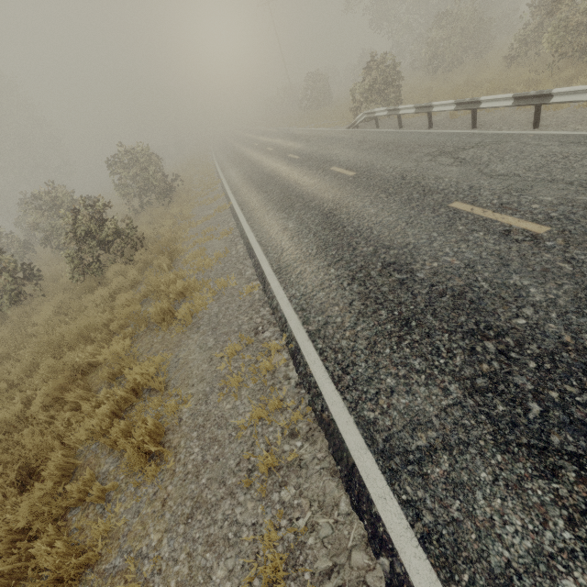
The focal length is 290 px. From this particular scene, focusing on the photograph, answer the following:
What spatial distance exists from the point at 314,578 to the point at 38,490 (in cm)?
339

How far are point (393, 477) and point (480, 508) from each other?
2.00ft

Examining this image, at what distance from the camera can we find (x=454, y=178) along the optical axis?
632 cm

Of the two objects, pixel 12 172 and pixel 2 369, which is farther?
pixel 12 172

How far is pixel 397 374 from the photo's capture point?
10.4 feet

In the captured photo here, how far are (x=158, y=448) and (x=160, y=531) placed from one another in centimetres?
78

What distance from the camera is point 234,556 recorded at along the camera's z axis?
2553 mm

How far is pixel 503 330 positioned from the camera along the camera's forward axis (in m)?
3.08

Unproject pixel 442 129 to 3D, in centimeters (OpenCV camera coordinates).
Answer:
(523, -574, 1030)

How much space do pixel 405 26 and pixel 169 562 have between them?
33187mm

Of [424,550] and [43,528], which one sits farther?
[43,528]

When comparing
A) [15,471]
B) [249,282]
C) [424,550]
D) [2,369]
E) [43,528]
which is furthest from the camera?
[2,369]

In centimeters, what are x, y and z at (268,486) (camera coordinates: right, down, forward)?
(-25, 191, 291)

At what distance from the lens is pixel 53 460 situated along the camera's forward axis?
418cm

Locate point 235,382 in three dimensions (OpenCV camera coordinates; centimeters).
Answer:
(-80, 123, 404)

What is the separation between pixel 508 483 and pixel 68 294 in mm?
11298

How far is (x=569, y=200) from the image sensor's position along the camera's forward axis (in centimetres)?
438

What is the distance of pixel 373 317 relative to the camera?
3.94 meters

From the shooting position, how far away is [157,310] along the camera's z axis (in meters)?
6.12

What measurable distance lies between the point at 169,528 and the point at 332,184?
27.9ft

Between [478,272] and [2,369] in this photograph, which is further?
[2,369]

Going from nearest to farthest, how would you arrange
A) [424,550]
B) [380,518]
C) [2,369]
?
[424,550] → [380,518] → [2,369]

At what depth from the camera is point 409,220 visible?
5.54m
